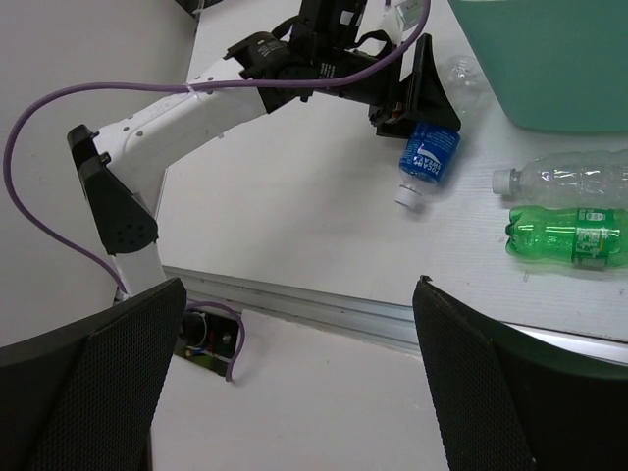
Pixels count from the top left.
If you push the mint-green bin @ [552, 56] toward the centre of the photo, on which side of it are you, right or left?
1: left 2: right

2

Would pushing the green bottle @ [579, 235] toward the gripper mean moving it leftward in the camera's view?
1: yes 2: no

1

